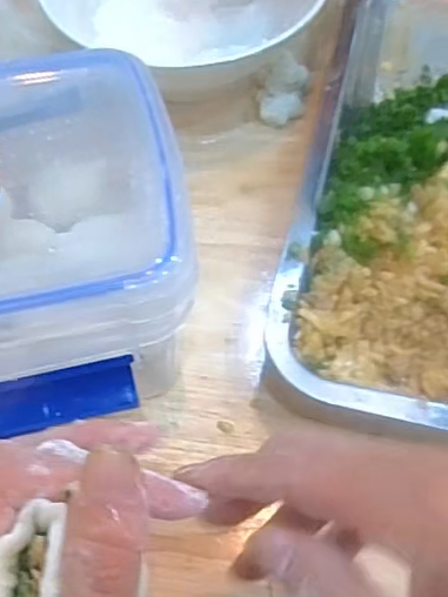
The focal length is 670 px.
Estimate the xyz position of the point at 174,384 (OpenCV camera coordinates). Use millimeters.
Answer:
(-27, 48, 364)

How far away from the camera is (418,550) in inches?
6.89

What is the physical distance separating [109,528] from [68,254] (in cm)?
24.7

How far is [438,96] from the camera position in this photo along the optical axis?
1.601ft

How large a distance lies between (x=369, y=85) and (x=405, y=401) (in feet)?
0.866

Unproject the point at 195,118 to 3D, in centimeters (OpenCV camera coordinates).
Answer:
(-2.1, -12.8, 49.3)

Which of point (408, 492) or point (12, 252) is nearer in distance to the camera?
point (408, 492)

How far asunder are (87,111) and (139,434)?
226 millimetres

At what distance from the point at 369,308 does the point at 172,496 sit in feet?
0.606

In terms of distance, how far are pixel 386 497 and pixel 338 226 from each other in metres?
0.211

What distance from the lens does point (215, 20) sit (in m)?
0.500

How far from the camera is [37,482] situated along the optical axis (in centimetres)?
17.6

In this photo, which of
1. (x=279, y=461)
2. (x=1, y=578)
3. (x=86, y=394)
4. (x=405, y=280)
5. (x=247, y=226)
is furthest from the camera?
(x=247, y=226)

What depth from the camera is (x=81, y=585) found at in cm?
16.0

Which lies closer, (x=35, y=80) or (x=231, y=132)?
(x=35, y=80)

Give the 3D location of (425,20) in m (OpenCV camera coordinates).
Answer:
(0.147, -0.203, 0.528)

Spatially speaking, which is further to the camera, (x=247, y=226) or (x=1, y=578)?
(x=247, y=226)

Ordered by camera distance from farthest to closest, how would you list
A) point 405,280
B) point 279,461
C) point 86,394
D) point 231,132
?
1. point 231,132
2. point 405,280
3. point 86,394
4. point 279,461

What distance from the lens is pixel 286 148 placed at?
1.501 ft

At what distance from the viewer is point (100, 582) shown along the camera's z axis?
0.522 ft

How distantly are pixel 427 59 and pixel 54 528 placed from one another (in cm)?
45.1

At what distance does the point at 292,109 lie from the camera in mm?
469

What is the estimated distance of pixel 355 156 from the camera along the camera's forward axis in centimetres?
39.1
